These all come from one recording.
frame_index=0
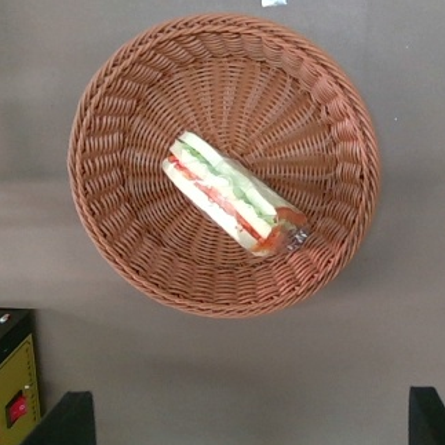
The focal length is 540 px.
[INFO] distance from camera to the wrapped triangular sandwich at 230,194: 47.5 cm
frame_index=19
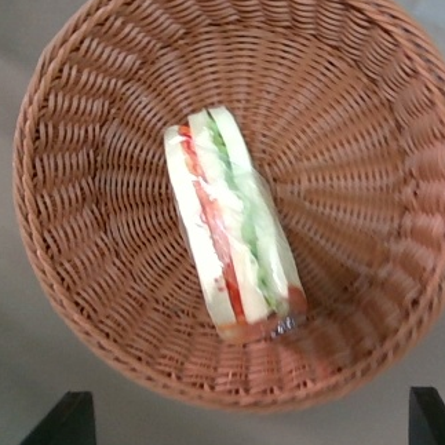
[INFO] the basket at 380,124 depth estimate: 36.6 cm
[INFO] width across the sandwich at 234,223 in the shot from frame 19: 5.2 cm
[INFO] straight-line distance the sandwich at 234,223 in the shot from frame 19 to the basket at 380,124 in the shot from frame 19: 13.0 cm
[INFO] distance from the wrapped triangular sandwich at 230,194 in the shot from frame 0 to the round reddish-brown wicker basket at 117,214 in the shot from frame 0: 14.5 cm
